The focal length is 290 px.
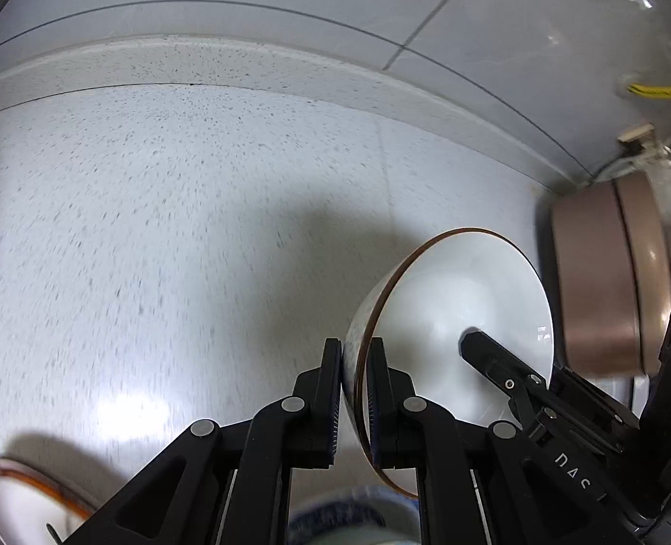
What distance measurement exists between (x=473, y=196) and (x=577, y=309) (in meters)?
0.211

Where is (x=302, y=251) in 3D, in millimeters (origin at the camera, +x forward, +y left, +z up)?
(231, 26, 16)

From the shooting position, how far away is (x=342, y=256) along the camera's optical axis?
0.799ft

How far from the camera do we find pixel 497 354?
0.485 feet

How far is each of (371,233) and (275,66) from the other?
0.607 feet

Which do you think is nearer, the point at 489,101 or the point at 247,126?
the point at 247,126

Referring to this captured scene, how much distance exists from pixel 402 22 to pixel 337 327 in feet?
0.903

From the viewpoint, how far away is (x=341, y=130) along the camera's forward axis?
0.271 meters

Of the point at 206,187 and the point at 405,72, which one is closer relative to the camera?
the point at 206,187

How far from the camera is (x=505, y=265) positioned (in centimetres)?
14.5

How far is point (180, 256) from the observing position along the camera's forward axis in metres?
0.193

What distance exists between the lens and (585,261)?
283 millimetres

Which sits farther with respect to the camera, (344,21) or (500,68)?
(500,68)

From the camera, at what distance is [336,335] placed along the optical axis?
0.227 metres

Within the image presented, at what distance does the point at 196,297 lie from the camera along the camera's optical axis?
192 millimetres

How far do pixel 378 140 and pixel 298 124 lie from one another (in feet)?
0.286

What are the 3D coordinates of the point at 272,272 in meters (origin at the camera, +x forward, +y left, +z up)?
(0.218, 0.047, 0.000)

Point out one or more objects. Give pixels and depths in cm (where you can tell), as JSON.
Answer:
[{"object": "blue-patterned white bowl", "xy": [350, 538]}, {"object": "speckled counter", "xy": [158, 218], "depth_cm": 19.0}, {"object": "orange-rimmed white dish", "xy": [19, 505]}, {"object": "brown pot", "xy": [603, 280], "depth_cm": 25.5}]
